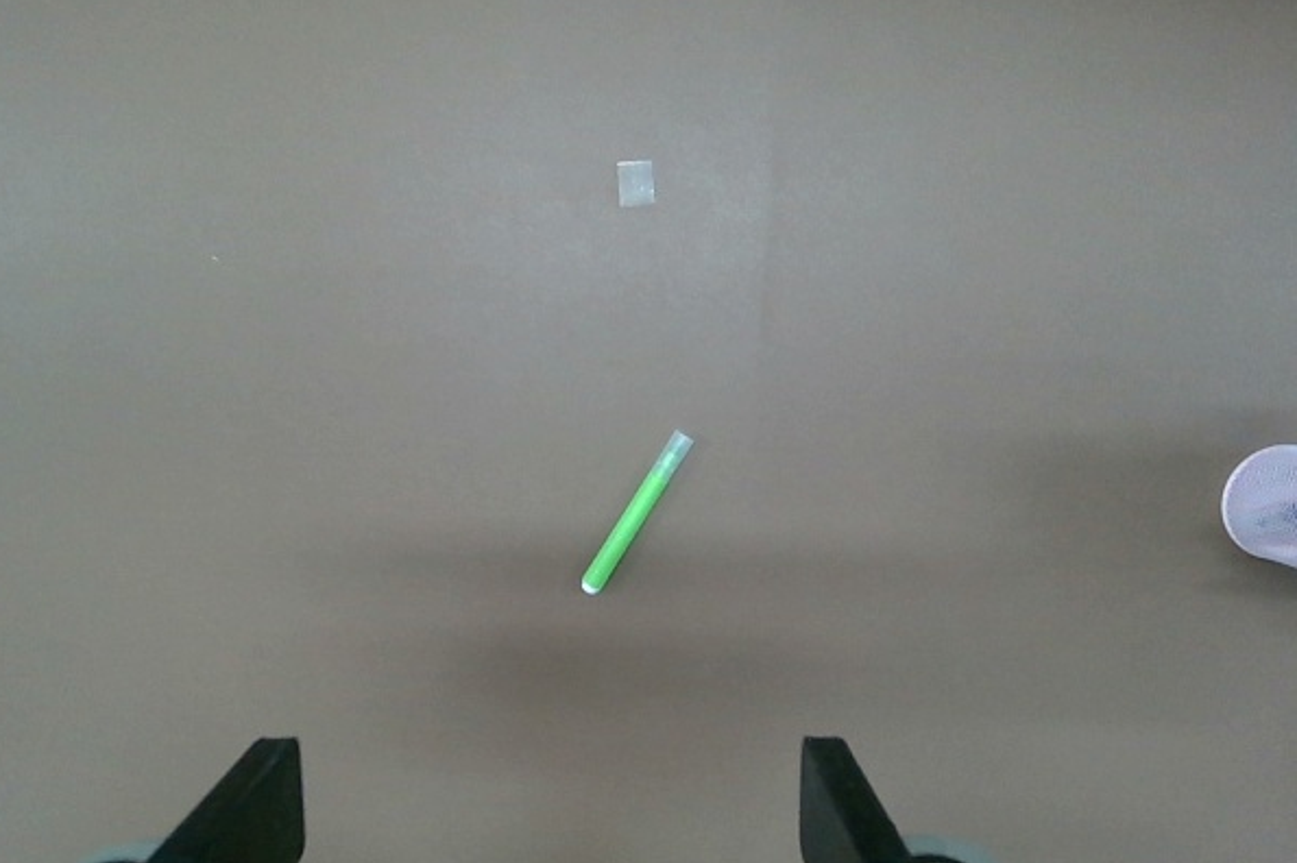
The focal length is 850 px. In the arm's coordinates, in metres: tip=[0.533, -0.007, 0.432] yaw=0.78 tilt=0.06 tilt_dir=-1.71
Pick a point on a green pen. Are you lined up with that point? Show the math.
Green pen: pixel (679, 443)
Going straight down, the gripper lands at: (624, 445)
Offset right in the picture ~ 0.038 m
Offset up in the picture ~ 0.002 m
Picture right, in the arm's axes = (cos(yaw), sin(yaw)) = (cos(0.78), sin(0.78)) = (0.711, 0.703)
Picture up, in the arm's axes = (-sin(yaw), cos(yaw)) = (-0.703, 0.711)
Move = offset right * picture right + offset up * picture up = 0.038 * (0.711, 0.703) + 0.002 * (-0.703, 0.711) = (0.026, 0.028) m
New position = tip + move = (0.533, -0.007) + (0.026, 0.028) = (0.559, 0.021) m
Distance to move = sqrt(0.026**2 + 0.028**2) = 0.038 m
Lined up (within 0.02 m)? 0.038 >= 0.02, so no
